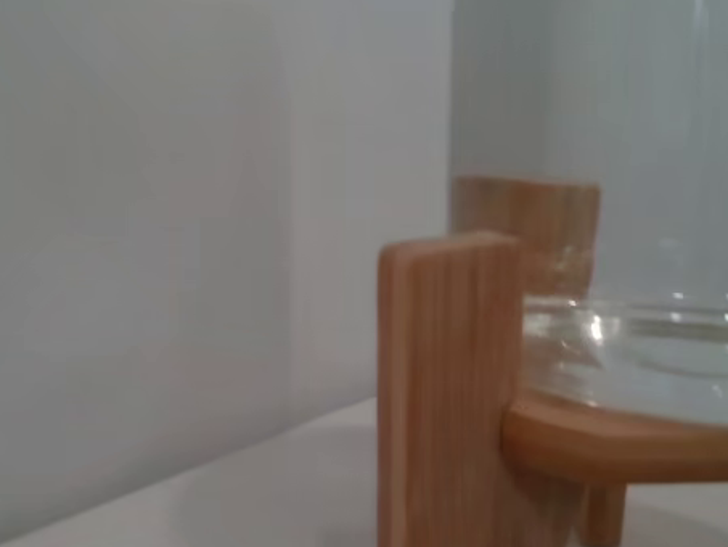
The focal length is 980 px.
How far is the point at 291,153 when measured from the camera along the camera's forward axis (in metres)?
0.467

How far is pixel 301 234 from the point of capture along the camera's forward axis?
1.578 feet

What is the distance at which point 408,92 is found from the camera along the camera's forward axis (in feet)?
1.720

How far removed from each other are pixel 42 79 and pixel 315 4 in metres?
0.146

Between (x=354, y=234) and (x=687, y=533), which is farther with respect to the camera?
(x=354, y=234)

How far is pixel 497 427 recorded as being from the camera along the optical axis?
232 millimetres

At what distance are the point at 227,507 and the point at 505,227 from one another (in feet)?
0.687

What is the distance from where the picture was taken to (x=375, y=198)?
519 millimetres

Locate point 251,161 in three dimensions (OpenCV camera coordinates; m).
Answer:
(-0.051, -0.051, 0.448)

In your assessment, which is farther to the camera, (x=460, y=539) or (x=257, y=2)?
(x=257, y=2)

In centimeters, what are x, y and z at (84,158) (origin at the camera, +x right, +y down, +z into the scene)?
(-10.9, -4.5, 38.3)

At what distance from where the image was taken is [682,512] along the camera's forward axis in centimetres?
39.8

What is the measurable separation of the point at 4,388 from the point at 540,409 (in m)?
0.232

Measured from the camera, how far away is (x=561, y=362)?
24.2 centimetres

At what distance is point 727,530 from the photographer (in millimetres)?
385

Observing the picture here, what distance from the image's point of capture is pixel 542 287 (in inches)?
9.70

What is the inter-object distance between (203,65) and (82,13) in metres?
0.060

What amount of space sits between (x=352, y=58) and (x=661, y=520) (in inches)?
10.16

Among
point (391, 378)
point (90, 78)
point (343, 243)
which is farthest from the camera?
point (343, 243)

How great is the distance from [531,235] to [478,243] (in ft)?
0.107

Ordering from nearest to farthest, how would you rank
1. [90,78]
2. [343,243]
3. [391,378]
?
[391,378] < [90,78] < [343,243]

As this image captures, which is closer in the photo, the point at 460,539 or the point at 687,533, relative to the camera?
the point at 460,539

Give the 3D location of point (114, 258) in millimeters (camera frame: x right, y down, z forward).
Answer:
(-102, -6, 402)
